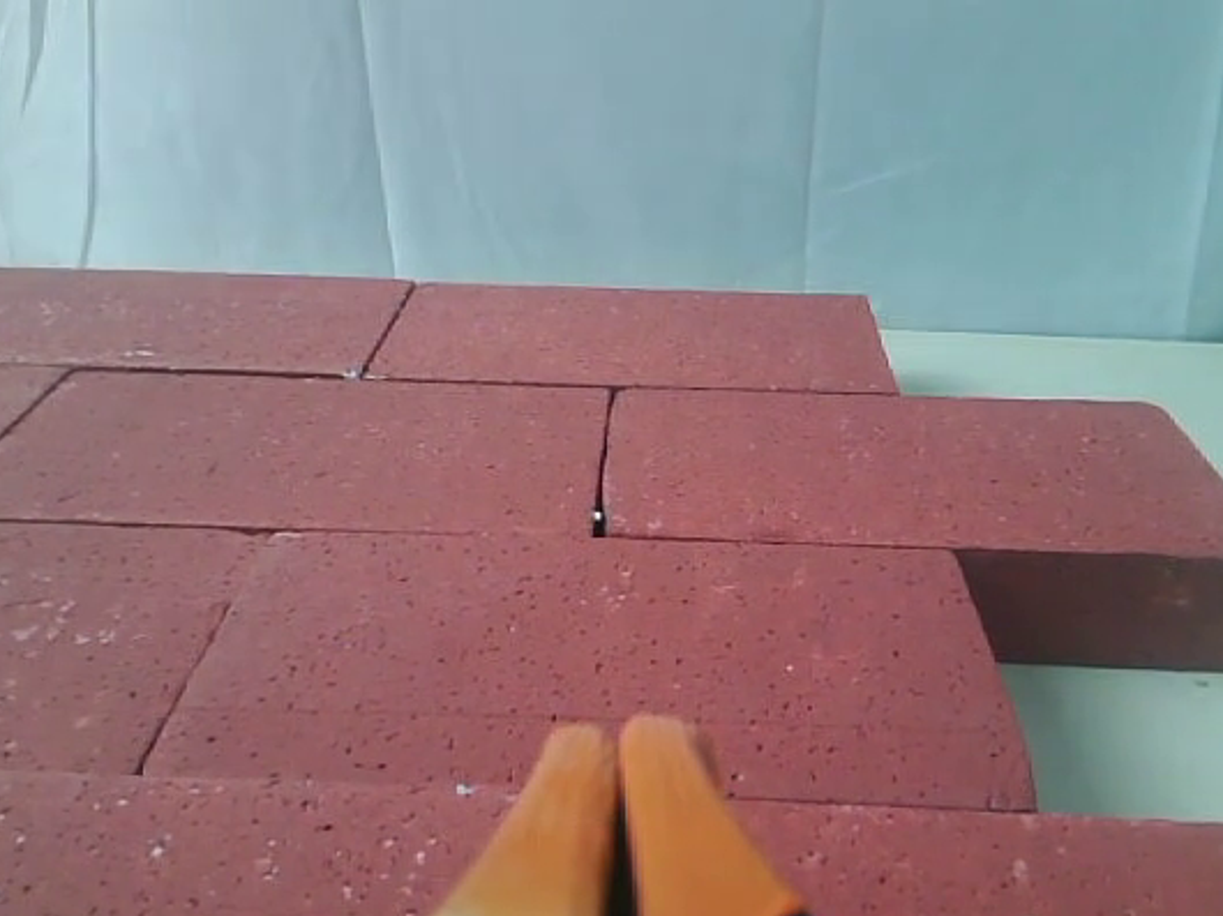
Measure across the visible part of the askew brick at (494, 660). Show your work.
Physical span ~ 23.4 cm
Edges: (211, 649), (999, 681)
Span in pixels = sqrt((999 - 211)**2 + (681 - 649)**2) = 789 px
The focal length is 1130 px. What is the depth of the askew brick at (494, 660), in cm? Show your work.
Distance = focal length * physical span / span in pixels = 1130 * 23.4 / 789 = 33.5 cm
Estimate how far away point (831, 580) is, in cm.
37.5
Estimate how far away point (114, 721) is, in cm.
31.8
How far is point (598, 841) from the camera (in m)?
0.091
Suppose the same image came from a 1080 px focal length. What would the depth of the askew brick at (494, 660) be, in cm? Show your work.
Distance = focal length * physical span / span in pixels = 1080 * 23.4 / 789 = 32.0 cm
